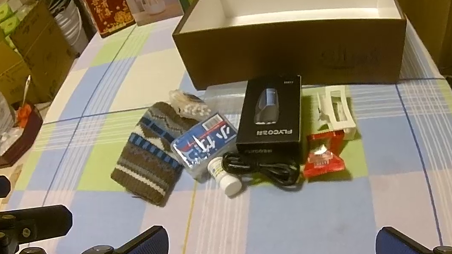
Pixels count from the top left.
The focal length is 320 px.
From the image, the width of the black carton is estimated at 7.8 cm.
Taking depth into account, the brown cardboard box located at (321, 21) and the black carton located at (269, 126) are 15.8 cm apart.
